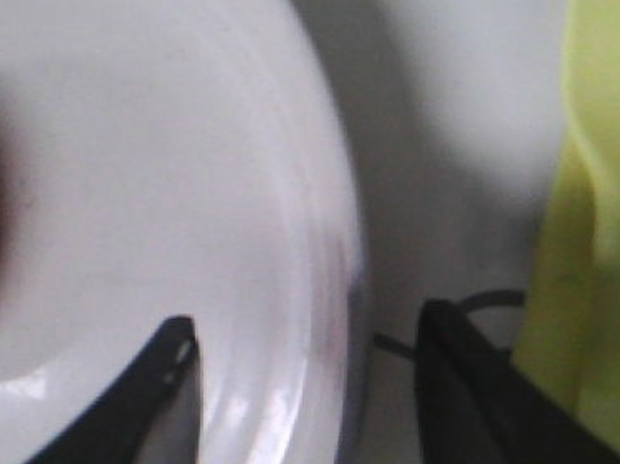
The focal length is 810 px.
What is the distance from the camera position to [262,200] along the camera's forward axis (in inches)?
6.37

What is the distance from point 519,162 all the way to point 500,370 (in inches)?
2.08

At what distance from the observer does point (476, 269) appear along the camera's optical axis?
0.142m

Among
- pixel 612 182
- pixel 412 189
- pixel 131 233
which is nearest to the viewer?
pixel 612 182

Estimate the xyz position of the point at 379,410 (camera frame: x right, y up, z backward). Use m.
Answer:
(0.012, -0.032, -0.151)

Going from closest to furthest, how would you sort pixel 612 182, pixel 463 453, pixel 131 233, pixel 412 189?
pixel 463 453 → pixel 612 182 → pixel 412 189 → pixel 131 233

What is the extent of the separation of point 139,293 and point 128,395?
0.086m

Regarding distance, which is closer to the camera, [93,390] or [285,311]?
[285,311]

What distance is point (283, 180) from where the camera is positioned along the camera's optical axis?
16.0 centimetres

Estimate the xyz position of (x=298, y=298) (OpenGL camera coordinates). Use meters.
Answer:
(-0.002, -0.013, -0.158)

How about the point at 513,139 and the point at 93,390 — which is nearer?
the point at 513,139

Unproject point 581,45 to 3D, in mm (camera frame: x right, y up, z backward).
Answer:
(42, 29, -124)

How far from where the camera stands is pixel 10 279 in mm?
193

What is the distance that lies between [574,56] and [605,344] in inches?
1.70

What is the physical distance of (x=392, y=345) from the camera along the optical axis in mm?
149

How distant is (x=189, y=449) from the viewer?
4.21 inches

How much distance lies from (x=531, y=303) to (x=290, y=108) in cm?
5.9

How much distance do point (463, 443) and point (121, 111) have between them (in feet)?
0.372

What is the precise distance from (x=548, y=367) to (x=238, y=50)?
0.277 feet

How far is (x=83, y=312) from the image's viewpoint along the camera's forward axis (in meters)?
0.183

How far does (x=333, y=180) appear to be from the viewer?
154 millimetres

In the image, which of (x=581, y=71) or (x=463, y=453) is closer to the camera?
(x=463, y=453)

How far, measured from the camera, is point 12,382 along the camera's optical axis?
192 millimetres
